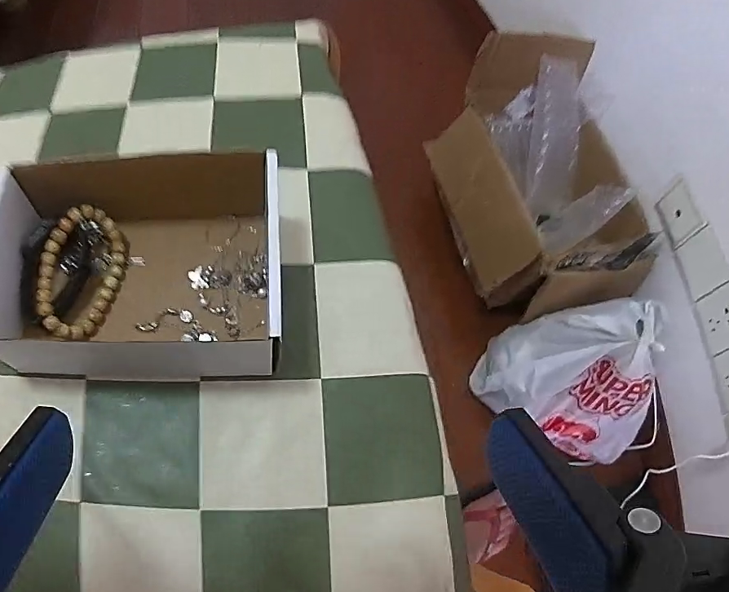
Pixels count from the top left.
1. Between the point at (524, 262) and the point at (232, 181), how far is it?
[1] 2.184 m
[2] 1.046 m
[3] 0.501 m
[3]
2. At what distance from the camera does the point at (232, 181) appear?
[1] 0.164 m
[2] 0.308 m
[2]
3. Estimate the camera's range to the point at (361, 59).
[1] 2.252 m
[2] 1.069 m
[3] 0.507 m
[2]
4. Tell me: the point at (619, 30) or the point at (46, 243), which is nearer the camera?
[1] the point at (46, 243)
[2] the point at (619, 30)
[1]
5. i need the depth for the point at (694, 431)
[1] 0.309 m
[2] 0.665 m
[2]
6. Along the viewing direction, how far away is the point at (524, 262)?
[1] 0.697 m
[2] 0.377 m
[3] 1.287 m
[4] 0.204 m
[1]
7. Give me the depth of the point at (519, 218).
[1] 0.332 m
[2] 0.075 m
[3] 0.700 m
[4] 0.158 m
[3]
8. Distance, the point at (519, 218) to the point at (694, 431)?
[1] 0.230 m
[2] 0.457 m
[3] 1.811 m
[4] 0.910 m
[2]
